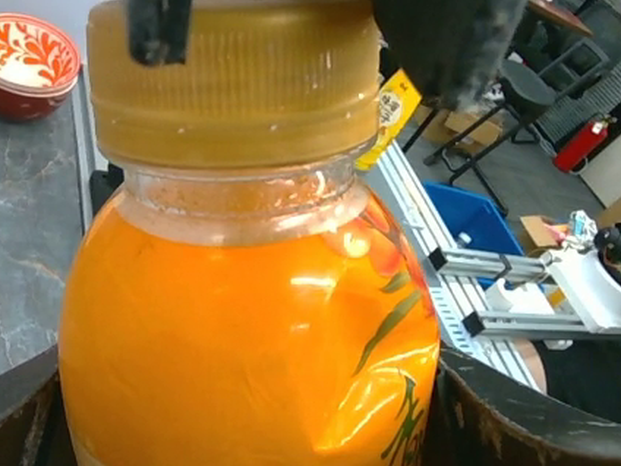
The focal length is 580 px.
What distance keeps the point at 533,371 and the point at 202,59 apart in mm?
913

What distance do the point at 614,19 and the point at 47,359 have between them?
4.333 m

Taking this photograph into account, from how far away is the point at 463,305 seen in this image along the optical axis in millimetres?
837

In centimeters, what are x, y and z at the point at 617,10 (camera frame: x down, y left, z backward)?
(-138.7, -190.9, -373.2)

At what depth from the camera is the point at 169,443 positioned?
0.071 metres

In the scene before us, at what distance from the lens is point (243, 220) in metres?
0.070

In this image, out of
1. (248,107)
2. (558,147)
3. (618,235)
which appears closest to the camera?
(248,107)

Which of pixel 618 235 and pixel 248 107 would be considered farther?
pixel 618 235

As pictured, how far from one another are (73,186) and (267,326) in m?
0.591

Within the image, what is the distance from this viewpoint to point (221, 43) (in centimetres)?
6.0

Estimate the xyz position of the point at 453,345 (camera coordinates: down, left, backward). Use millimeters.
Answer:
(146, -184, -762)

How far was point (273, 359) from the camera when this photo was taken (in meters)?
0.070

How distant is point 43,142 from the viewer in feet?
2.034

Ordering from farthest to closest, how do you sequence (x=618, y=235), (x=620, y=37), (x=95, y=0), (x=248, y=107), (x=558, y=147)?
1. (x=558, y=147)
2. (x=620, y=37)
3. (x=618, y=235)
4. (x=95, y=0)
5. (x=248, y=107)

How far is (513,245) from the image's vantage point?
1810mm

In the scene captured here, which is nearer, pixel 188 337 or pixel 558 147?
pixel 188 337

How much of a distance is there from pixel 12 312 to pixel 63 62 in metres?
0.309

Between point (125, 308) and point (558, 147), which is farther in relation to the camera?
point (558, 147)

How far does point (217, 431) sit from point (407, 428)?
0.076 feet

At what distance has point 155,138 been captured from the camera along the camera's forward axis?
0.064m

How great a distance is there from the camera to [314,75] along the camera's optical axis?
2.54 inches

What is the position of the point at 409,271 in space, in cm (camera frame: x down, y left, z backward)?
(0.6, -1.5, -8.7)

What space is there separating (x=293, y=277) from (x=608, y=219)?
356.3cm
